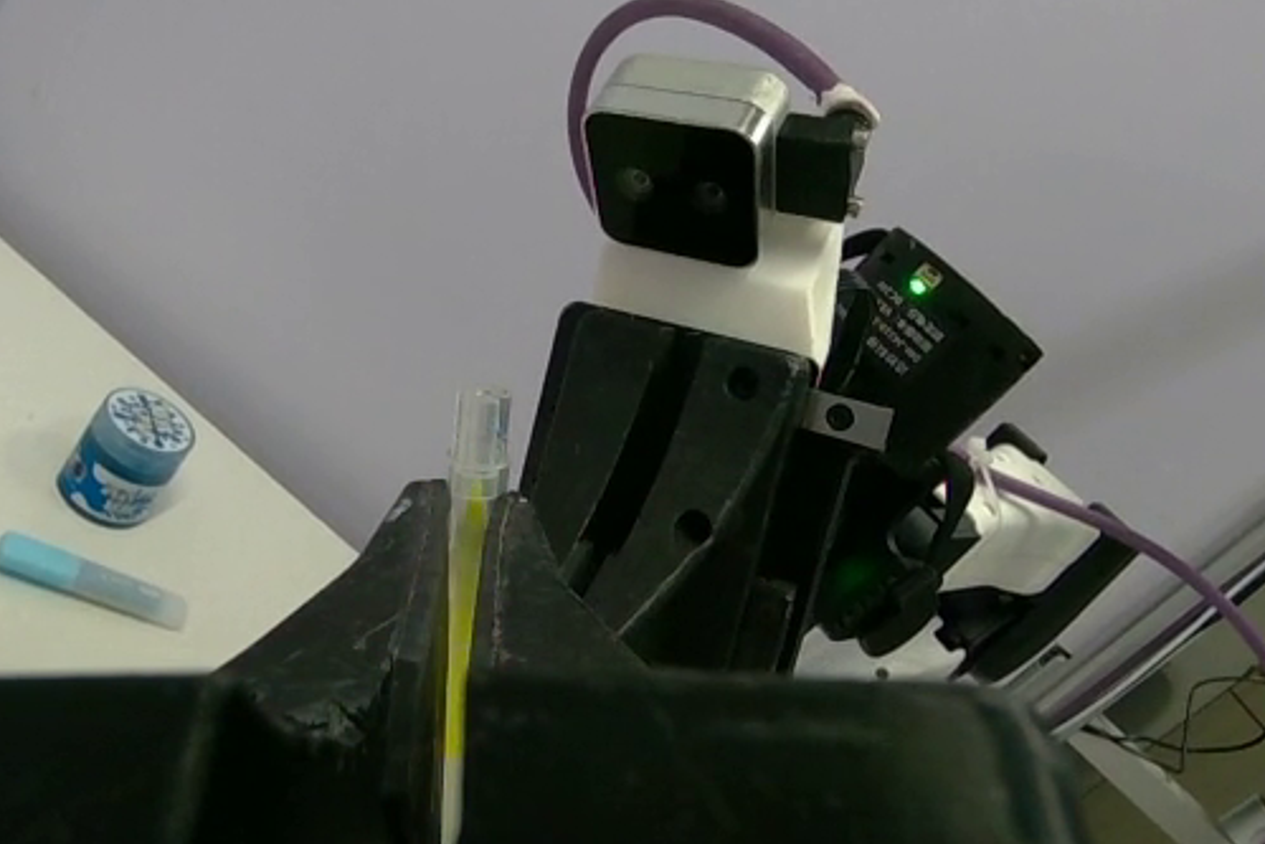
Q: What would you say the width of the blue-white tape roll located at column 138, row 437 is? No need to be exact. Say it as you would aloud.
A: fifty-eight millimetres
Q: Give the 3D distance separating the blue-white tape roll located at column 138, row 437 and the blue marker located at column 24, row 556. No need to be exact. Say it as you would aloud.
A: one hundred millimetres
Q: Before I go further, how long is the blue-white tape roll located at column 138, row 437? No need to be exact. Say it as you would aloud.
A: ninety millimetres
